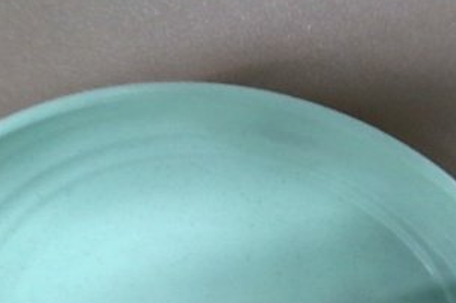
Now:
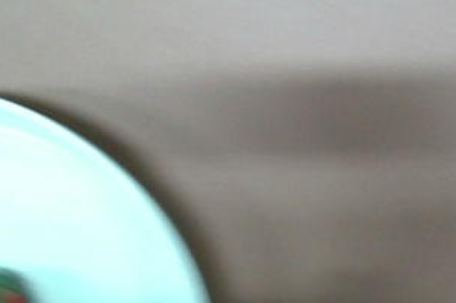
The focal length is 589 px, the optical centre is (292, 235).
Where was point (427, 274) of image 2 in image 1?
out of view
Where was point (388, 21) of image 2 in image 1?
out of view
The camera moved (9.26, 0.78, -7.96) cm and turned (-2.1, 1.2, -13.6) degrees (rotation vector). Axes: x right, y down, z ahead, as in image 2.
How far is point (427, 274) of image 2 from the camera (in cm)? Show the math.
Same point in image 1: out of view, so can't triangulate
Estimated depth ≈ 24.1 cm
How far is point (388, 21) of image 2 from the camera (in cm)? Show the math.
Same point in image 1: out of view, so can't triangulate
Estimated depth ≈ 21.0 cm
